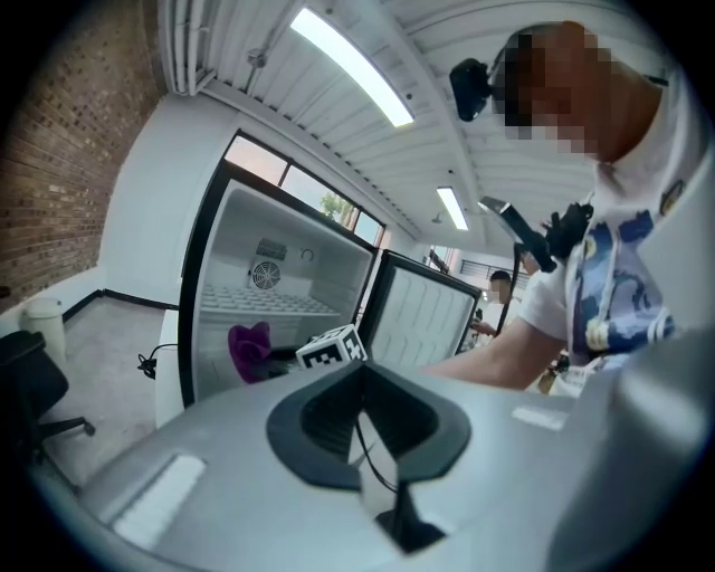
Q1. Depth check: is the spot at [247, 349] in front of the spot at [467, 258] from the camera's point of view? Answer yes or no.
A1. yes

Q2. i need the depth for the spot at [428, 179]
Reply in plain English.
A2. In camera coordinates, the spot at [428, 179] has a depth of 2057 millimetres.

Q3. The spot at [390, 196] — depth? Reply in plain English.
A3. Judging by eye, the spot at [390, 196] is 2879 millimetres from the camera.

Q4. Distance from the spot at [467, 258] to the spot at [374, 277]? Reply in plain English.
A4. The segment joining the spot at [374, 277] and the spot at [467, 258] has a length of 3879 millimetres.

